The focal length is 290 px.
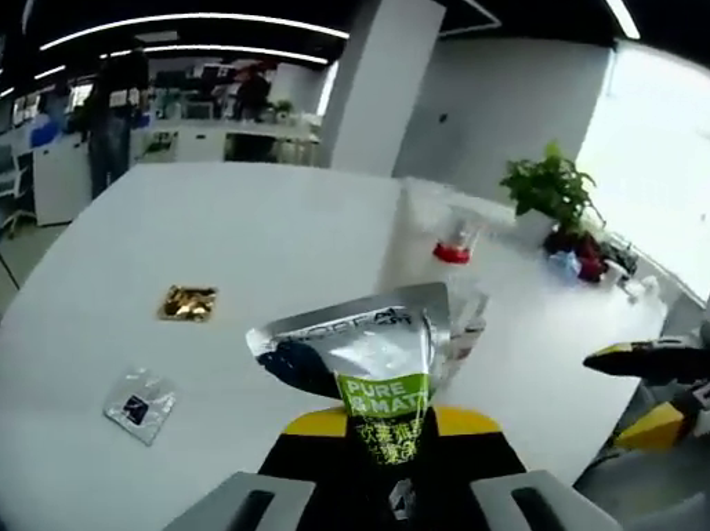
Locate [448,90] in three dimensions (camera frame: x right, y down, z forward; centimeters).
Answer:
(101.0, -203.2, 279.0)

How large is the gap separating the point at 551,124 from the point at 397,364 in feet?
8.89

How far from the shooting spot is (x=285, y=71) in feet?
14.51

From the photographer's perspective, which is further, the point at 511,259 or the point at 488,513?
the point at 511,259

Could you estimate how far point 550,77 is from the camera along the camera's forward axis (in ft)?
5.80

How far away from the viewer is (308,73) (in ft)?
15.09

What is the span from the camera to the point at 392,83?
7.785 ft

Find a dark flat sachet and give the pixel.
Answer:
(140, 403)

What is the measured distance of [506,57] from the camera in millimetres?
2109

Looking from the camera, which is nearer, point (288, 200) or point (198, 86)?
point (288, 200)

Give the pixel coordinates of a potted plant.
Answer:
[549,191]

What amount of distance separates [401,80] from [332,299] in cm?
274.5

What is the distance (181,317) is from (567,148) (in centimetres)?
262.7

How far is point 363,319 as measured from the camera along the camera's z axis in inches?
4.42

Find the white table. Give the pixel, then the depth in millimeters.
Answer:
(257,232), 503 millimeters

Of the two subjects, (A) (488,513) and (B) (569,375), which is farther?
(B) (569,375)

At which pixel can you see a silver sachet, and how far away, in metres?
(368,345), 0.106 metres

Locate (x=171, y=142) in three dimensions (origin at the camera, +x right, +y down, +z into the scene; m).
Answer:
(-3.007, -2.019, 3.763)

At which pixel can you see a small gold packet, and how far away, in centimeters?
(189, 304), 30.5 centimeters

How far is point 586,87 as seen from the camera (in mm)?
1502

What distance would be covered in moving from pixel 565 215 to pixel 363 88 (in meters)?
2.22

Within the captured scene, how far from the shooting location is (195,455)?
0.529 feet
